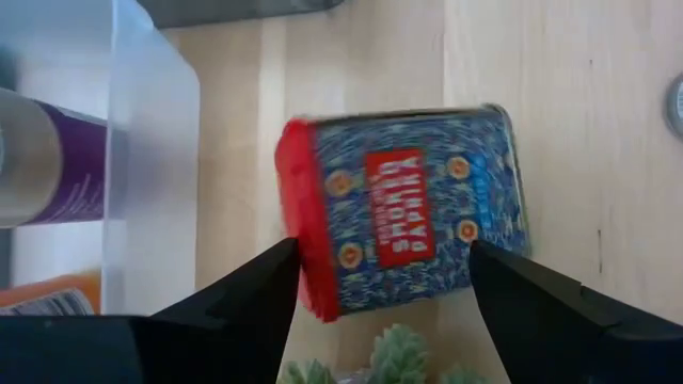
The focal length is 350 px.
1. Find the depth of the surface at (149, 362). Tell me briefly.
In this image, the depth of the surface at (149, 362) is roughly 4.0 cm.
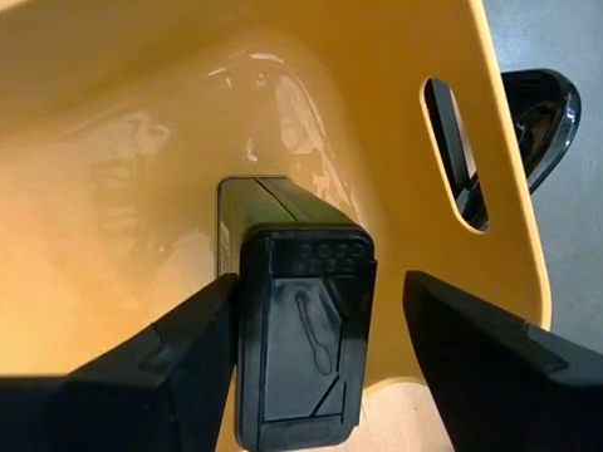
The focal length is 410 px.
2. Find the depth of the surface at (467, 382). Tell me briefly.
In this image, the depth of the surface at (467, 382) is roughly 7.7 cm.
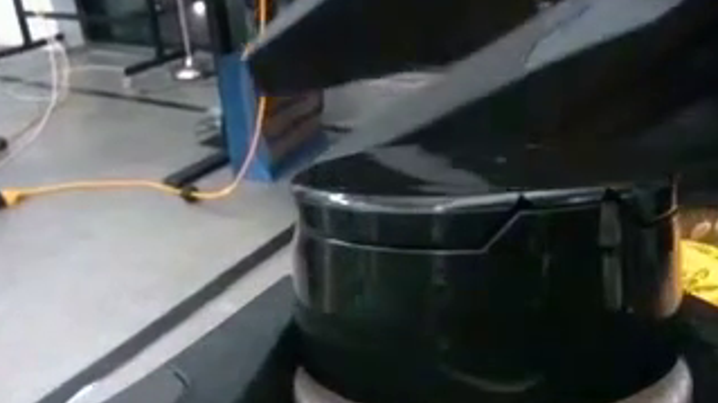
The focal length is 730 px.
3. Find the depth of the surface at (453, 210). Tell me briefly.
In this image, the depth of the surface at (453, 210) is roughly 6.8 cm.
